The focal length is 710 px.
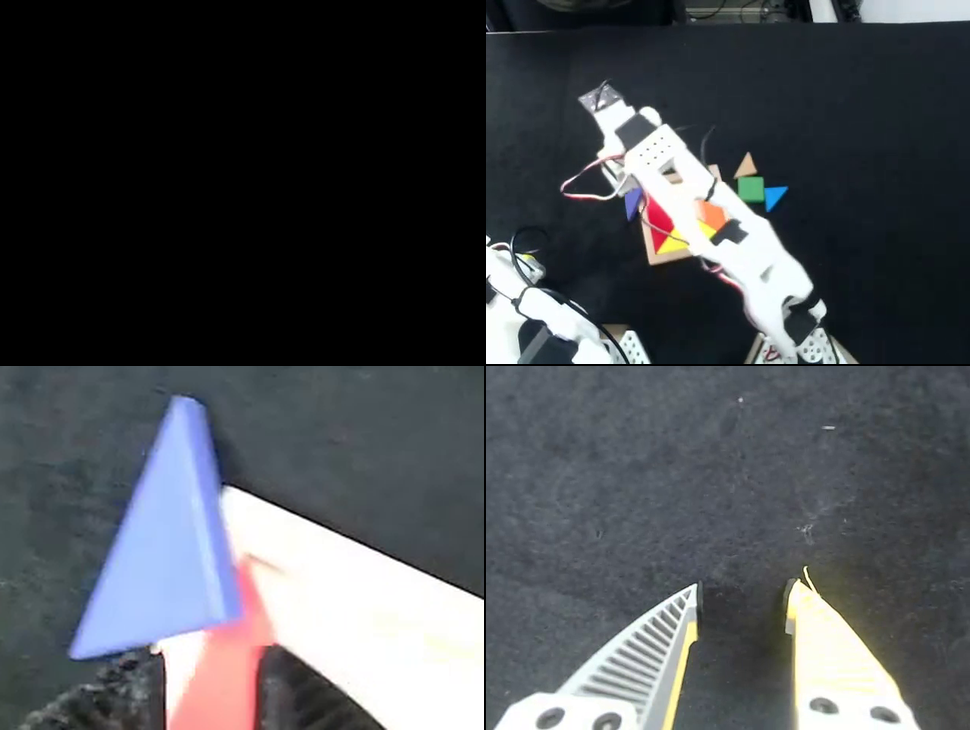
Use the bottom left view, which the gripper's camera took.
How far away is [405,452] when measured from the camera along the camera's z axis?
153 millimetres

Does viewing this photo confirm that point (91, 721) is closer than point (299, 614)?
Yes

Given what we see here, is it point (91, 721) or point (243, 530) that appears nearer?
point (91, 721)

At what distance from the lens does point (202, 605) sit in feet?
0.487

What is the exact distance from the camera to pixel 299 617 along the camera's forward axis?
163 mm

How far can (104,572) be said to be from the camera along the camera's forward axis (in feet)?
0.533

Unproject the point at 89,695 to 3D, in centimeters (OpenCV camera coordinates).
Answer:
(-2.5, 2.4, 11.4)

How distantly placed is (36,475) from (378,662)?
8.8 centimetres

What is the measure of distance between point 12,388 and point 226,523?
0.053 meters

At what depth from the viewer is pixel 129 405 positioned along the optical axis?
151 mm

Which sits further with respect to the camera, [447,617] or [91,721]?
[447,617]

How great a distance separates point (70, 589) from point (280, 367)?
68 mm

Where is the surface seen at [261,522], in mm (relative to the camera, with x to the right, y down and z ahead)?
(4, -6, 157)

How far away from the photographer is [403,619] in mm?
163

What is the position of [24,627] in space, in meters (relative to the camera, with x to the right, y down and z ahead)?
(-0.051, 0.019, 0.167)

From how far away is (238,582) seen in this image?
0.161 metres

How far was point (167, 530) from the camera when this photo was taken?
0.496 feet

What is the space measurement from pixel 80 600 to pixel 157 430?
4.4 cm

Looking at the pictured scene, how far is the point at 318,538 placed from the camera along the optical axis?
0.158 m

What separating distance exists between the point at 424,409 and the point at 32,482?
8.5 centimetres

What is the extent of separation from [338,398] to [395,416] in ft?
0.041
